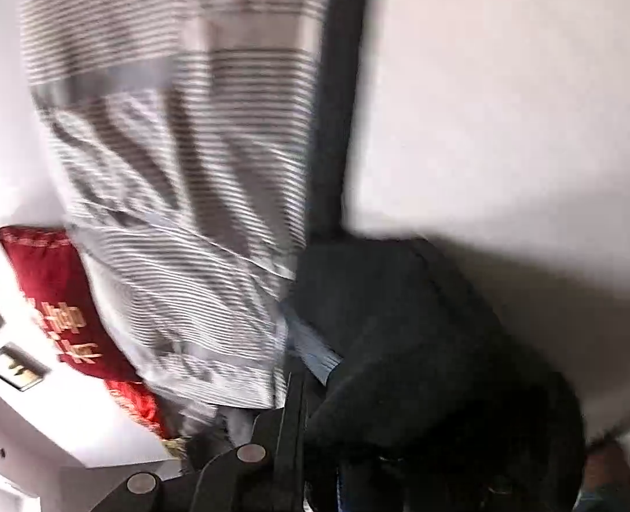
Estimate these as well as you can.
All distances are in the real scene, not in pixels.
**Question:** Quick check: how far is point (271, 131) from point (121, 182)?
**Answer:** 303 mm.

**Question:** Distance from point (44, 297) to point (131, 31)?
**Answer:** 803 mm.

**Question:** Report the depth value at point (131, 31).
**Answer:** 432 mm.

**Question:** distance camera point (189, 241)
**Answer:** 714 mm.

